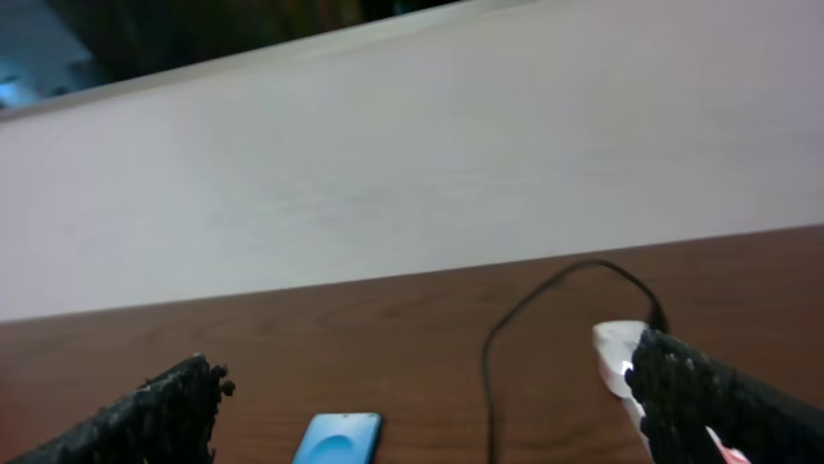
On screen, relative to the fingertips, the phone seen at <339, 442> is lower.
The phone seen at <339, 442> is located 34.4 cm from the end effector's fingertips.
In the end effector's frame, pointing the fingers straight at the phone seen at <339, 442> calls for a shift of 6.6 cm to the left and 27.2 cm down.
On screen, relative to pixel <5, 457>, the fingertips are higher.
